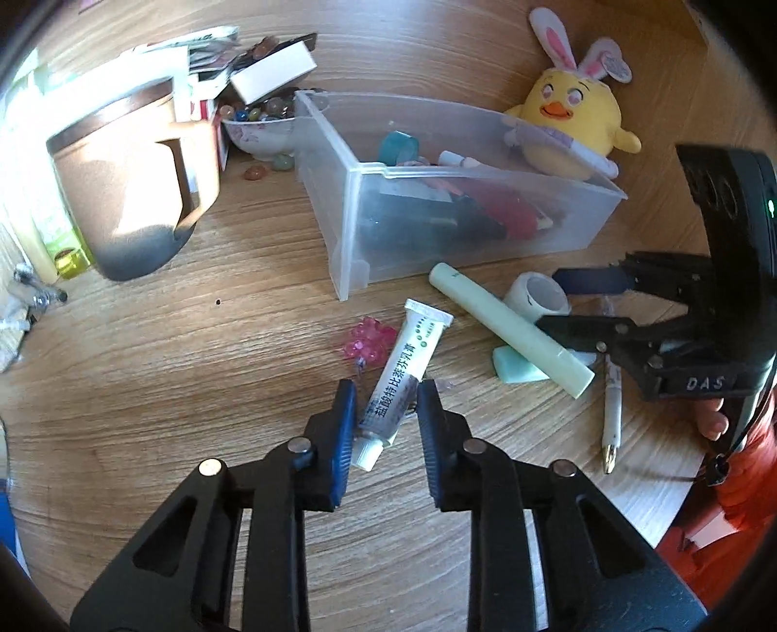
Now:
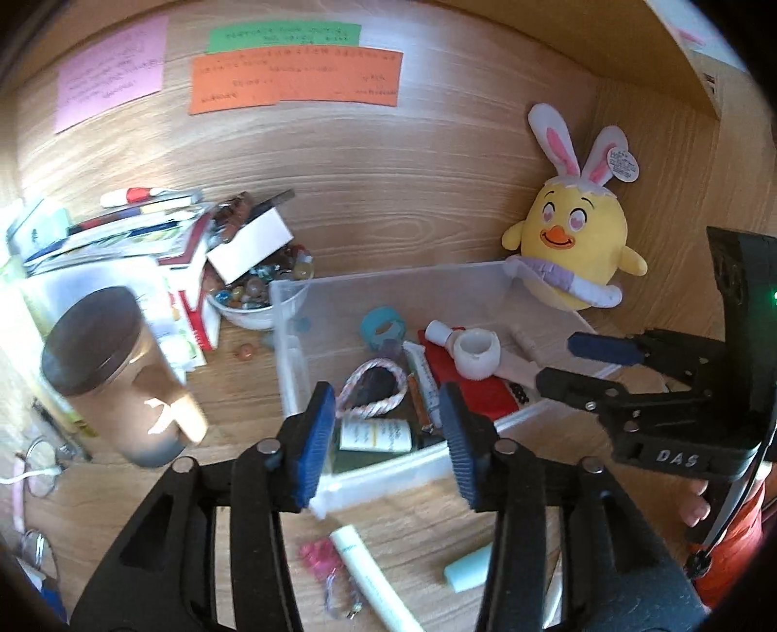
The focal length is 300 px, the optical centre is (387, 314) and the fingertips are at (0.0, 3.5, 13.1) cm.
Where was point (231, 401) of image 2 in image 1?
[238, 209]
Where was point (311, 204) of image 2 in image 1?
[329, 59]
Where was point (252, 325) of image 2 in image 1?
[267, 143]
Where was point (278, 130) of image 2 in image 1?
out of view
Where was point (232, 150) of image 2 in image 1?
[258, 9]
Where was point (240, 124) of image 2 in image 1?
out of view
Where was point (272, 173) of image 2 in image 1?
[294, 30]
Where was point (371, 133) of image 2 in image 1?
[389, 5]
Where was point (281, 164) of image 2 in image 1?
[303, 22]
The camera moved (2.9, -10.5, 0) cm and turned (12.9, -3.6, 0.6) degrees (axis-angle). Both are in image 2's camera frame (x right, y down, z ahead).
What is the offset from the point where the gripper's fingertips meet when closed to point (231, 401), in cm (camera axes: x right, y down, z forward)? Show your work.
In image 1: (238, 209)
Lens distortion: too large to triangulate
Depth ≈ 21.9 cm
Right of the camera ≈ -13.0 cm
Down from the camera ≈ 7.3 cm
Offset = (right, down, depth) - fingertips = (-13.0, 7.3, 21.9) - (0.0, 3.5, 13.1) = (-13.0, 3.8, 8.8) cm
Is that point where the fingertips would close? no
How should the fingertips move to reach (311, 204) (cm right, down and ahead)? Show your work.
In image 1: (329, 59)
Lens distortion: too large to triangulate
Depth ≈ 29.8 cm
Right of the camera ≈ -8.1 cm
Down from the camera ≈ -11.6 cm
Offset = (right, down, depth) - fingertips = (-8.1, -11.6, 29.8) - (0.0, 3.5, 13.1) = (-8.1, -15.1, 16.7) cm
Is that point where the fingertips would close? no
